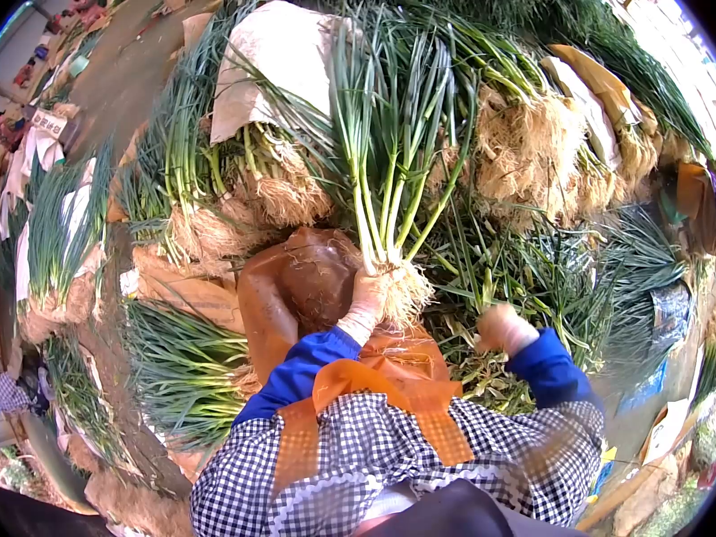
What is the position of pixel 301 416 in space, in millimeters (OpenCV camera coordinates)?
(-64, 170, 278)

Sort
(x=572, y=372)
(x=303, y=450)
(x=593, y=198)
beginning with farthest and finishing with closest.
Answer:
(x=593, y=198) > (x=572, y=372) > (x=303, y=450)

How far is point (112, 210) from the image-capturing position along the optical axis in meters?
1.01

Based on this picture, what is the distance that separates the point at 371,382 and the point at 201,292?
31.30 inches

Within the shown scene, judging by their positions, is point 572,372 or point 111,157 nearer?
point 572,372

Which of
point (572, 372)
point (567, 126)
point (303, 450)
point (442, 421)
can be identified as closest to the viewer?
point (303, 450)

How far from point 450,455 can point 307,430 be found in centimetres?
15.3

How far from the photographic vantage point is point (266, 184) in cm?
47.6

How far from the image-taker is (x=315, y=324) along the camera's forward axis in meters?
0.54

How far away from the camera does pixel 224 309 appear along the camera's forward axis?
87.2 centimetres

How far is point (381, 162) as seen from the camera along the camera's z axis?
52.7cm

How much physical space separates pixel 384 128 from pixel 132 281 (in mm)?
1261

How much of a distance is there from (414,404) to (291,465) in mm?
167

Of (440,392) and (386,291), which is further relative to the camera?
(386,291)

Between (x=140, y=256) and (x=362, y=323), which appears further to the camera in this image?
(x=140, y=256)

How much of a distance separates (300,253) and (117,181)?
1408 mm

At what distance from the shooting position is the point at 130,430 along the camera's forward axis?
93.8 centimetres

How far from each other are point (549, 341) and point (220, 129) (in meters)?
0.75

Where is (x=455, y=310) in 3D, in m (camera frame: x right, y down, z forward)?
(0.257, 0.109, 0.687)

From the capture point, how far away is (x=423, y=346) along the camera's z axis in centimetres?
52.5

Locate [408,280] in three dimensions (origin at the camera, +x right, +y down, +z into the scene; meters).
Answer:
(0.089, 0.021, 0.483)

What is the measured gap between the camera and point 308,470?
0.677ft

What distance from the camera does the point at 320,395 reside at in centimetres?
29.7
